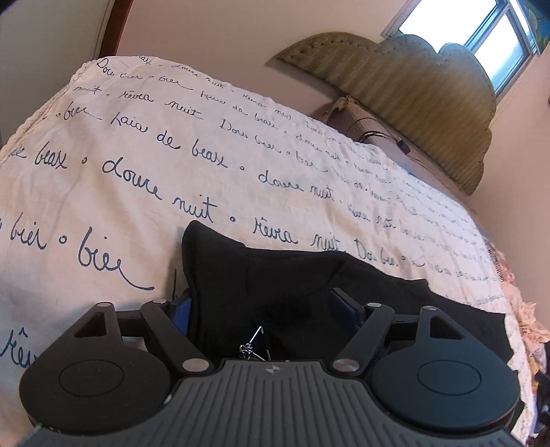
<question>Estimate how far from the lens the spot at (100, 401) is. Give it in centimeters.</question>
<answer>4.2cm</answer>
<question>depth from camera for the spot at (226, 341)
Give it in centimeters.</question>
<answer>12.4cm</answer>
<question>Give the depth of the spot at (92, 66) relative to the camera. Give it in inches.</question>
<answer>8.4in</answer>
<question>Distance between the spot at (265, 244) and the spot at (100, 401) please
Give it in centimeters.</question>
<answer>15.9cm</answer>
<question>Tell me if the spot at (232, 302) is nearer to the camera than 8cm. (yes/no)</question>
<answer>no</answer>
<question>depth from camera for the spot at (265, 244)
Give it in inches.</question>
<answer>7.6in</answer>
